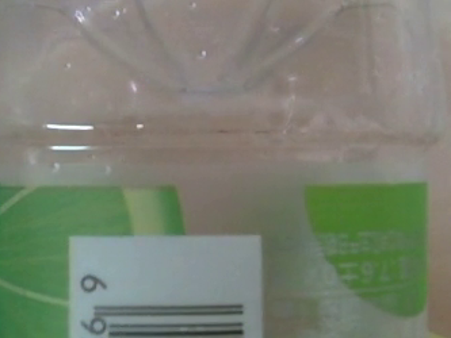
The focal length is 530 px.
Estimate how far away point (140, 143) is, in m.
0.06
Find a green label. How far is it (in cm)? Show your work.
Pixel: (367, 226)
Edges: (366, 185), (366, 298)
Span in pixels = 298 - 185 = 113 px
True span ≈ 1.2 cm
Distance from the camera = focal length × true span / span in pixels = 530 × 1.2 / 113 = 5.6 cm
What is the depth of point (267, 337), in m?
0.06
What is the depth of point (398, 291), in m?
0.06
